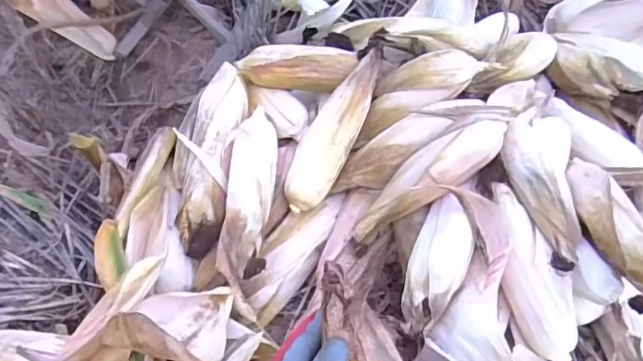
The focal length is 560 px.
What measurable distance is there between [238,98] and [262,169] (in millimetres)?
126

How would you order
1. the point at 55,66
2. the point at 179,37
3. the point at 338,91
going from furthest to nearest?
the point at 179,37, the point at 55,66, the point at 338,91

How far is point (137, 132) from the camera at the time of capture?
0.865 metres

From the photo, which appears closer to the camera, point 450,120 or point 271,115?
point 450,120

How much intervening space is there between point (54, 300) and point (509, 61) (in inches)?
27.70

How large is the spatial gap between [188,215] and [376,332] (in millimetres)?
426

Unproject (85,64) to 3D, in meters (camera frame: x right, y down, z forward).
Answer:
(-0.400, -0.198, 0.952)

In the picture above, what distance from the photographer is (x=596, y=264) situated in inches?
24.21

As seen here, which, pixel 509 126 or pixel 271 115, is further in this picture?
pixel 271 115

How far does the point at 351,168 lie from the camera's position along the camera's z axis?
744 millimetres

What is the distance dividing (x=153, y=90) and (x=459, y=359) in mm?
664

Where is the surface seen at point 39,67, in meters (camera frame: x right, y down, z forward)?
(-0.442, -0.178, 0.879)

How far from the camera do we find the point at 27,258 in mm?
754

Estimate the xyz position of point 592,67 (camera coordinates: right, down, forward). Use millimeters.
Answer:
(413, -172, 856)

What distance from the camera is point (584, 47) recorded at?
2.879 feet

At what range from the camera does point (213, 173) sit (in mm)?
739

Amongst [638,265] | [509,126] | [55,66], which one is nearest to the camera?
[638,265]

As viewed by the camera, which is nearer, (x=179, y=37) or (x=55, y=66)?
(x=55, y=66)

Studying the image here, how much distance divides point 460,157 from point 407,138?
0.086 metres

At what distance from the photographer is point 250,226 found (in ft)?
2.226

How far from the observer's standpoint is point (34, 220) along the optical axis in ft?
2.568

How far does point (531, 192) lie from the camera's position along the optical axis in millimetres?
654

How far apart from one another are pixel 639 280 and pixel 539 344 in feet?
0.408
